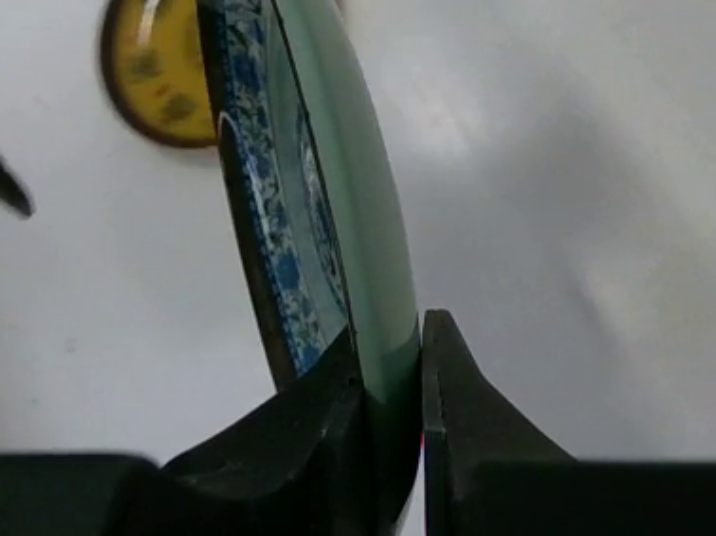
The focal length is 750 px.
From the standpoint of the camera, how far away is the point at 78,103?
480 millimetres

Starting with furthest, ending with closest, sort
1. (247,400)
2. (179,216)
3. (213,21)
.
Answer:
(179,216) > (247,400) > (213,21)

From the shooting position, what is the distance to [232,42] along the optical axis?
194 mm

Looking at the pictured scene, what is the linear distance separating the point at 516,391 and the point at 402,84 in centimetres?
17.2

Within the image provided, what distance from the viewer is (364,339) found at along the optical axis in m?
0.110

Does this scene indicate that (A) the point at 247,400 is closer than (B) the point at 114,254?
Yes

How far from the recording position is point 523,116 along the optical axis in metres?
0.370

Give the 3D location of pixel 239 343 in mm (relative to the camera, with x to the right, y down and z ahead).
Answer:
(-63, 40, 412)

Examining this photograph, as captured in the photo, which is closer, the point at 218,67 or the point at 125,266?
the point at 218,67

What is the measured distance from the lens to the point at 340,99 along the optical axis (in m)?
0.114

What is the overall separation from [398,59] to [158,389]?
0.737ft

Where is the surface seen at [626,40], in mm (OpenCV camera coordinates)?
(134, -114, 356)

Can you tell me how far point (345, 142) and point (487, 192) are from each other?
269 millimetres

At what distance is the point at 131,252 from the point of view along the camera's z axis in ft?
1.467

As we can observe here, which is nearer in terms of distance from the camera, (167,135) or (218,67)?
(218,67)

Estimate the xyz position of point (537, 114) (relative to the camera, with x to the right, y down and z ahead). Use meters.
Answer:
(0.091, -0.078, 0.368)

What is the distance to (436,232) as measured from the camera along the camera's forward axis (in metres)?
0.379

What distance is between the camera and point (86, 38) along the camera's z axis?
1.596 ft

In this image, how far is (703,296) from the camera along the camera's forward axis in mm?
327

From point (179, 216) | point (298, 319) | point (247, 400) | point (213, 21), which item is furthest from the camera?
point (179, 216)

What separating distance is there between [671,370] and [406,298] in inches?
10.01

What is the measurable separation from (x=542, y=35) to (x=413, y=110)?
78 millimetres

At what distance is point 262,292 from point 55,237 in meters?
0.284
